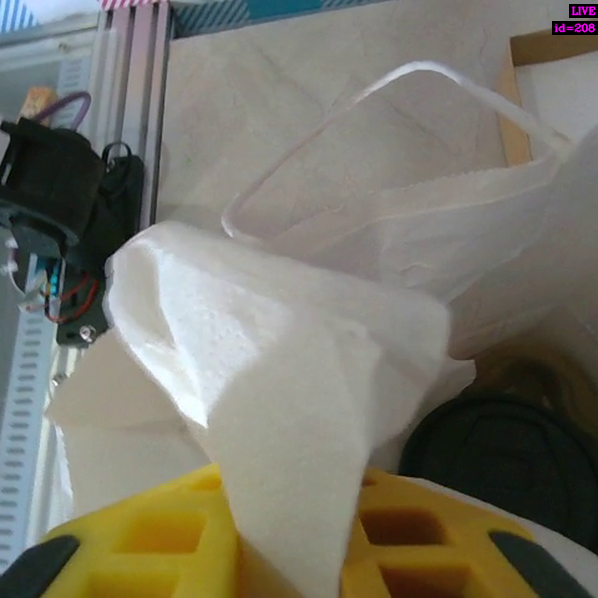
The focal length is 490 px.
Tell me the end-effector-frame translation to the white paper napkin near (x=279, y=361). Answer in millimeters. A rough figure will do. 1 left, 35 up, 10 back
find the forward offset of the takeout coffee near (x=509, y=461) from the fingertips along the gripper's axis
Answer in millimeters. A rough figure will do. 93
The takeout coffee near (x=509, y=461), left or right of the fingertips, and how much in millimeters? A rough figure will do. 102 right
